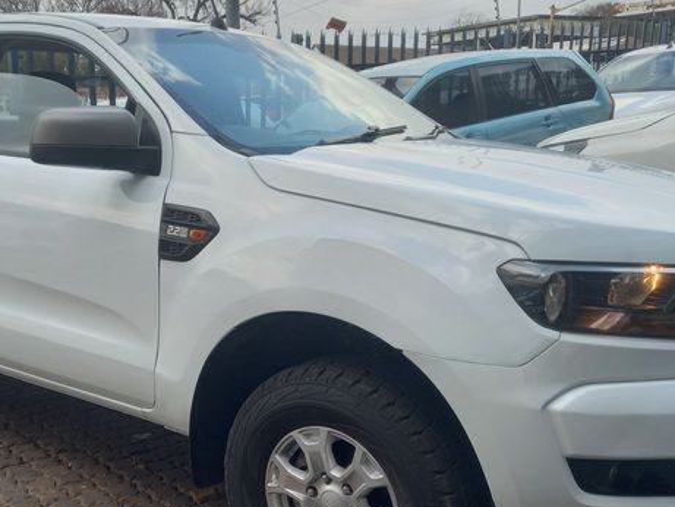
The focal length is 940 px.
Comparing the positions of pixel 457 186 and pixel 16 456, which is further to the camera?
pixel 16 456

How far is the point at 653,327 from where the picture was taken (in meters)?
2.38

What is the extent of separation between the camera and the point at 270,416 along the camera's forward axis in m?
2.72

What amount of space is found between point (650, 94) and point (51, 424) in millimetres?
8777

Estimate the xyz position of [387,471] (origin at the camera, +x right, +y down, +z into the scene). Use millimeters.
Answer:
(135, 589, 2547)

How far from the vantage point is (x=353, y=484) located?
2643 millimetres

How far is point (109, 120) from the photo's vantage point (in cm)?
293

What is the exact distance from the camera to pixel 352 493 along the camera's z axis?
2.65m

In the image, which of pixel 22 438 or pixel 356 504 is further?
pixel 22 438

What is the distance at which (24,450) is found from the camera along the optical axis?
13.5ft

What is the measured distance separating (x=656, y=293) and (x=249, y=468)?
1249 millimetres

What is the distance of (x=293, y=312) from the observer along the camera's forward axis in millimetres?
2699

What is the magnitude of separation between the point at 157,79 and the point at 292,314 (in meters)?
1.03

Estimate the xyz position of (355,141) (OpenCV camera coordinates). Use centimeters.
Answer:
(6, -39, 335)

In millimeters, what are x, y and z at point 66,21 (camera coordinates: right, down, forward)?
(-1030, -881, 3589)

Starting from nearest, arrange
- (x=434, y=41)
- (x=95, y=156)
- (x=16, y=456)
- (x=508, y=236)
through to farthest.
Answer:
(x=508, y=236) → (x=95, y=156) → (x=16, y=456) → (x=434, y=41)

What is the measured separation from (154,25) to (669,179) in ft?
6.42

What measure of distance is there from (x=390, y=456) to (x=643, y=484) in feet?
2.08

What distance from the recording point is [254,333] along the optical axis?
2815 mm

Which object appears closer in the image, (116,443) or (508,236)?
(508,236)

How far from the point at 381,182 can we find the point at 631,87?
1009cm

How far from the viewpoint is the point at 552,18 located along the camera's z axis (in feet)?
74.5

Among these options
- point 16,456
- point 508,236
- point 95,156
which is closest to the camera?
point 508,236
